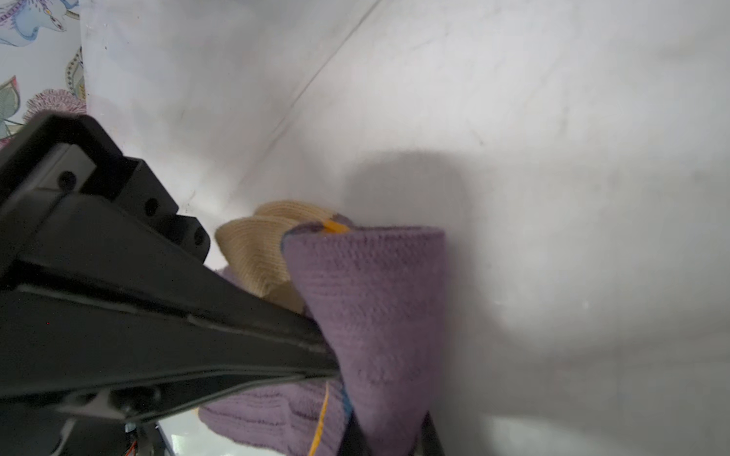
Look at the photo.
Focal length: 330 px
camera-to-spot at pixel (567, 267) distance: 6.6 centimetres
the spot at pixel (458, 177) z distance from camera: 8.2 centimetres
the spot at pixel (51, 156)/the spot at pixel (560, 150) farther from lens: the spot at pixel (51, 156)
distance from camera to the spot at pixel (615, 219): 5.9 centimetres
